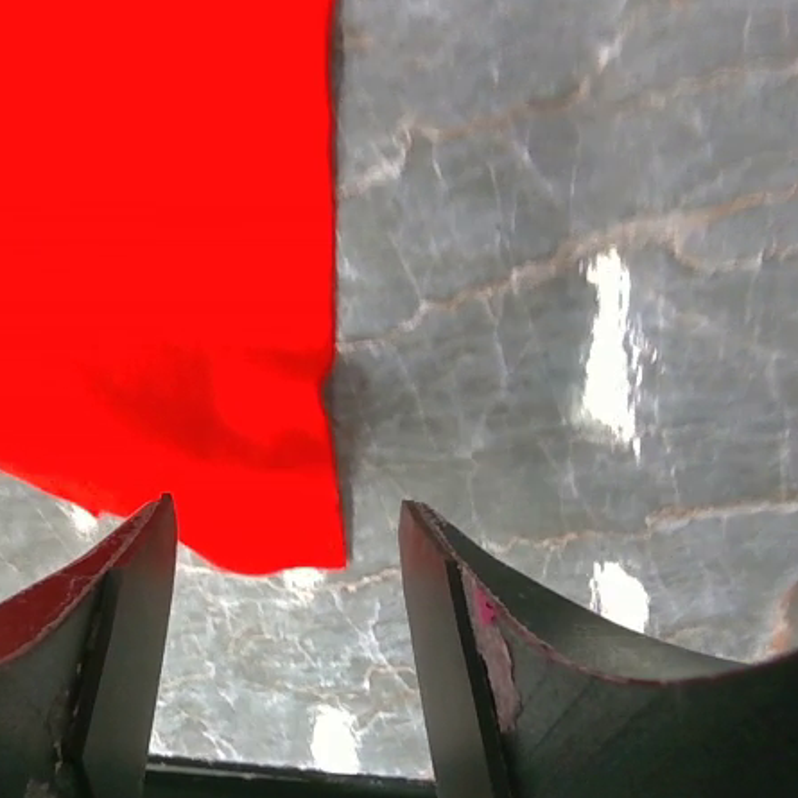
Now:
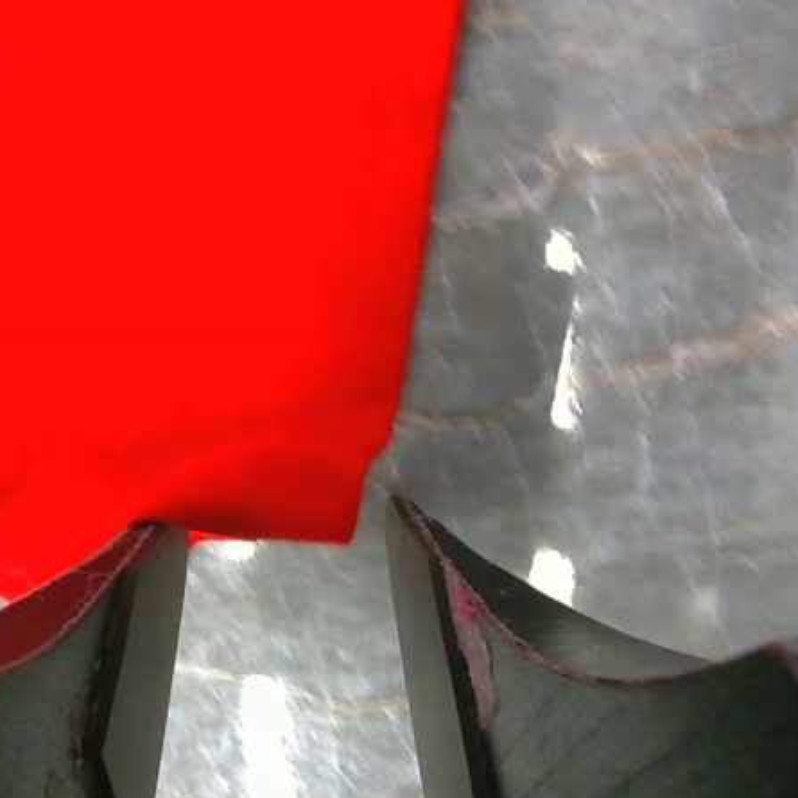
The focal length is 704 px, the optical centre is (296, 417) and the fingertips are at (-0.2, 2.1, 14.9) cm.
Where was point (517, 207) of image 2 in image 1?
[382, 175]
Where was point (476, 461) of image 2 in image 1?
[376, 375]
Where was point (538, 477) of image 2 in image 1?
[424, 383]
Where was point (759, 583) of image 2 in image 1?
[602, 456]
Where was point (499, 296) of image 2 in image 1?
[378, 245]
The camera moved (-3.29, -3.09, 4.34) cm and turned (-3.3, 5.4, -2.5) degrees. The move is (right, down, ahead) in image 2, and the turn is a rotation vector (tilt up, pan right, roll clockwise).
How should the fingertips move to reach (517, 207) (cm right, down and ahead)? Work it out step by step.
In image 1: (382, 175)
Lens distortion: small
With the camera's turn undone = (382, 175) rotated by (3.3, -5.4, 2.5) degrees = (328, 133)
Disparity in x = 328 - 517 = -189 px
Pixels from centre = 328 - 296 = 32 px
Depth = (focal length * move right - pixels from centre * move ahead) / disparity = (704 * (-3.29) - 32 * 4.34) / (-189) = (-2316.16 - 138.88) / (-189) = -2455.04 / (-189) = 13.0 cm
Right of the camera = (x - centre x) * depth / focal length = (517 - 296) * 13.0 / 704 = 4.1 cm
Down from the camera = (y - centre y) * depth / focal length = (207 - 417) * 13.0 / 704 = -3.9 cm
Offset = (right, down, depth) - fingertips = (4.1, -3.9, 13.0) - (-0.2, 2.1, 14.9) = (4.3, -6.0, -1.9) cm
Between the fingers? no
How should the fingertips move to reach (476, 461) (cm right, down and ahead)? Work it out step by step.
In image 1: (376, 375)
Lens distortion: small
With the camera's turn undone = (376, 375) rotated by (3.3, -5.4, 2.5) degrees = (312, 337)
Disparity in x = 312 - 476 = -164 px
Pixels from centre = 312 - 296 = 16 px
Depth = (focal length * move right - pixels from centre * move ahead) / disparity = (704 * (-3.29) - 16 * 4.34) / (-164) = (-2316.16 - 69.44) / (-164) = -2385.6 / (-164) = 14.5 cm
Right of the camera = (x - centre x) * depth / focal length = (476 - 296) * 14.5 / 704 = 3.7 cm
Down from the camera = (y - centre y) * depth / focal length = (461 - 417) * 14.5 / 704 = 0.9 cm
Offset = (right, down, depth) - fingertips = (3.7, 0.9, 14.5) - (-0.2, 2.1, 14.9) = (3.9, -1.2, -0.4) cm
Between the fingers? maybe
